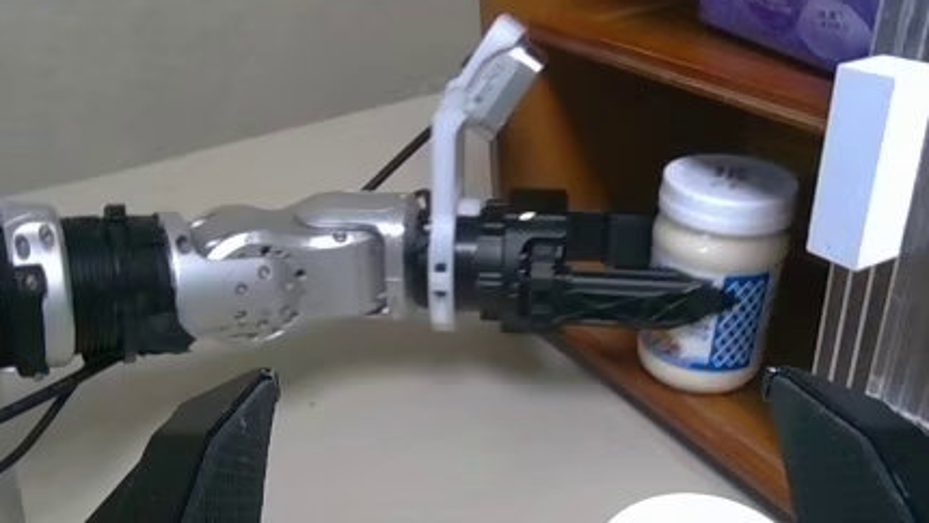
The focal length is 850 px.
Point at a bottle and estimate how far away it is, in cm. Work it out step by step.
Position in the image: (724, 219)
Opposite edges: (695, 389), (734, 157)
Span in pixels = √((734 - 695)² + (389 - 157)²) = 235 px
Real span ≈ 8.9 cm
Depth = focal length · real span / span in pixels = 850 · 8.9 / 235 = 32.2 cm
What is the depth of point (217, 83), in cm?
94.1
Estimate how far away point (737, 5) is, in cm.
29.5
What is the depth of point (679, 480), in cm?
32.6
